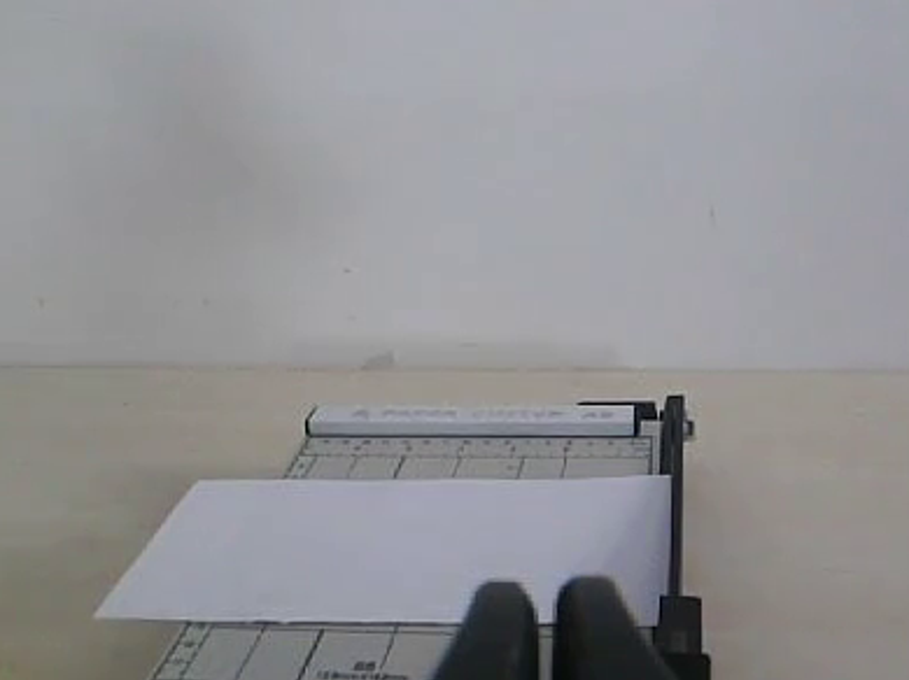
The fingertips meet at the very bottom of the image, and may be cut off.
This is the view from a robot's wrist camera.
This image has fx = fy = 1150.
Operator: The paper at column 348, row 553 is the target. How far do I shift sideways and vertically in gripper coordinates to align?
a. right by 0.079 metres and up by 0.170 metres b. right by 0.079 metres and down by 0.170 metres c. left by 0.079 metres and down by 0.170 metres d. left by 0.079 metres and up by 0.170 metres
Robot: c. left by 0.079 metres and down by 0.170 metres
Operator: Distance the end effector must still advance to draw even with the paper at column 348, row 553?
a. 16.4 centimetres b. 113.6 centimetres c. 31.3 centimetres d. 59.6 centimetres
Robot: c. 31.3 centimetres
